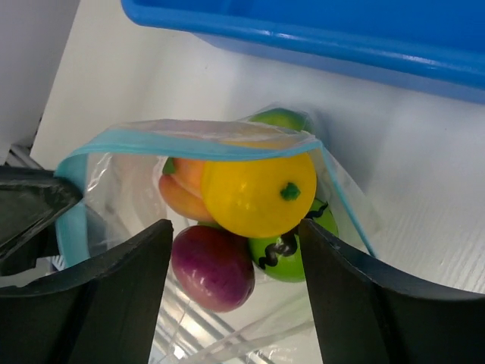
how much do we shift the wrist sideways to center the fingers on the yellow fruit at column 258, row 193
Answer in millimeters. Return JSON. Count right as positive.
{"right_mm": 14}
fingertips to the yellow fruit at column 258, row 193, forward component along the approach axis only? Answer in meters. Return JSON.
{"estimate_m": 0.032}
